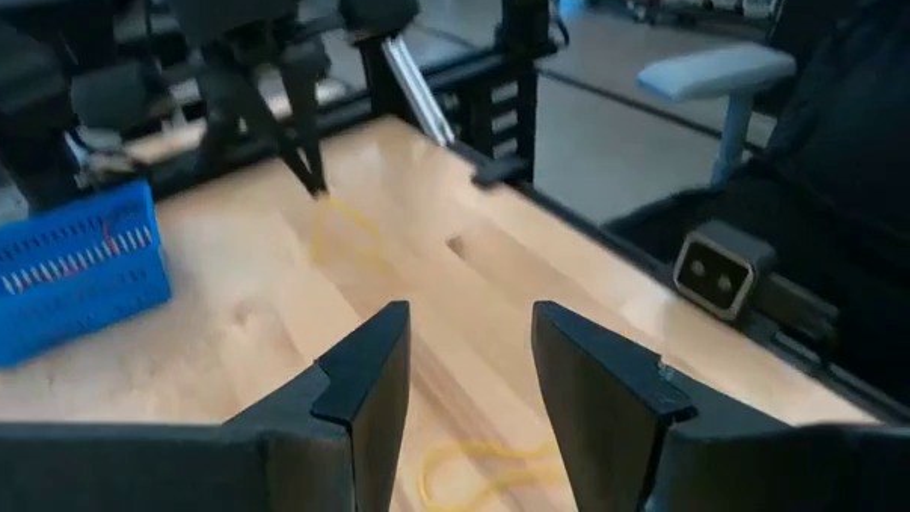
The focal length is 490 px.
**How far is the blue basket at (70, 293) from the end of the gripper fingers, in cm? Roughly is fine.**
Approximately 35 cm.

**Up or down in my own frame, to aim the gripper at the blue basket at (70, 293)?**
Down.

